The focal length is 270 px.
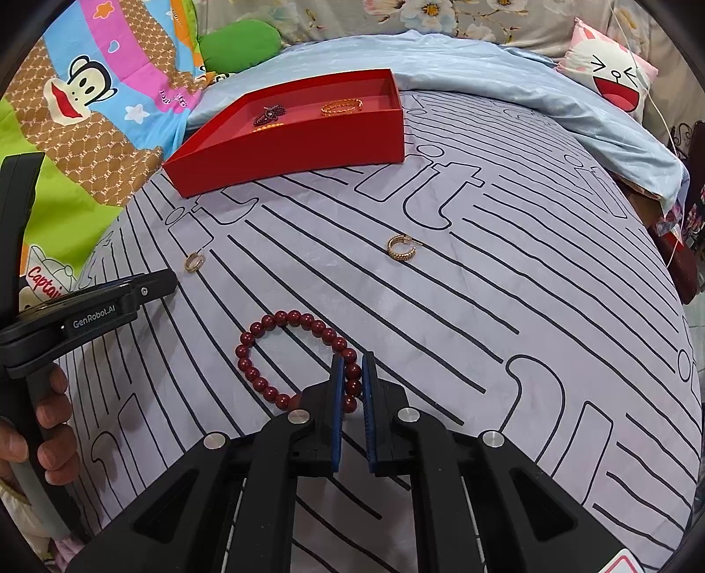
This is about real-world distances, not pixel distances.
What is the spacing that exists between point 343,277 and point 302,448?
0.106m

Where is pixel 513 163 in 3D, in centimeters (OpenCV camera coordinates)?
(15.1, -12.6, 20.4)

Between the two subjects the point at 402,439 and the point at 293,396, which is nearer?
the point at 402,439

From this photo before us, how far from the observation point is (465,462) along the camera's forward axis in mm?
63

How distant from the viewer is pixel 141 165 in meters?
0.335

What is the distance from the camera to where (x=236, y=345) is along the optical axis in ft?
0.473

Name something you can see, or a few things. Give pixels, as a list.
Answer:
- dark red bead bracelet (282,353)

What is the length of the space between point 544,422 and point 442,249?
115mm

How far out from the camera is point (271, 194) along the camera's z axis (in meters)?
0.217

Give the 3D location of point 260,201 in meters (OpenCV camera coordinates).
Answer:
(-0.080, -0.081, 0.214)

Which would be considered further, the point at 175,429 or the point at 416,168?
the point at 416,168

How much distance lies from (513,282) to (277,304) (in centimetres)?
13.8

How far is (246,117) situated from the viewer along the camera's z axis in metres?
0.351

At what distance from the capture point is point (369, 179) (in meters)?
0.206

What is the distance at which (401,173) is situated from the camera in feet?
0.680

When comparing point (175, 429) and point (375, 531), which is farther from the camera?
point (175, 429)

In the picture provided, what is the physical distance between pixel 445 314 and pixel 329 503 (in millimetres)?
108

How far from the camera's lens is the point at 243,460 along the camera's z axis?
6.3 cm
